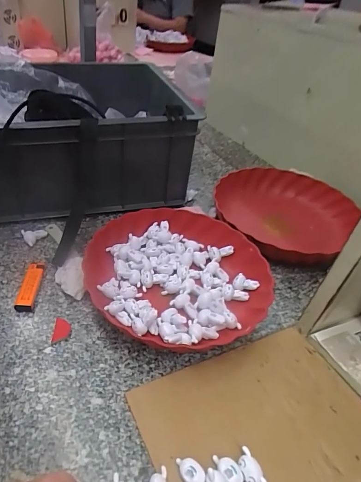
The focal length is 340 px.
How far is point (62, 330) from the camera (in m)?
0.420
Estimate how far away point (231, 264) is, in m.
0.447
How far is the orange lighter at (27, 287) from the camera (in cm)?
46.9
